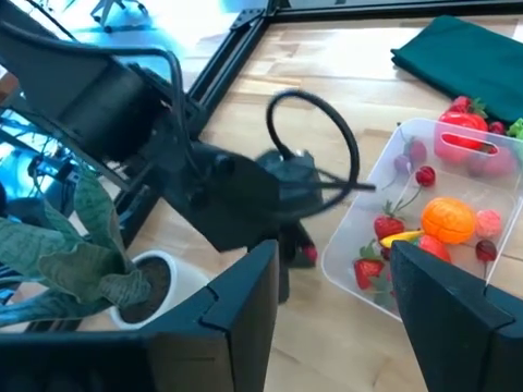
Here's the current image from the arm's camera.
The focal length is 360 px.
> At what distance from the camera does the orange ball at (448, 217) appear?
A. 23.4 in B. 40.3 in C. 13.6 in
C. 13.6 in
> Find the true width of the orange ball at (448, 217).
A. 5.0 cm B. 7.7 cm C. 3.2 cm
A. 5.0 cm
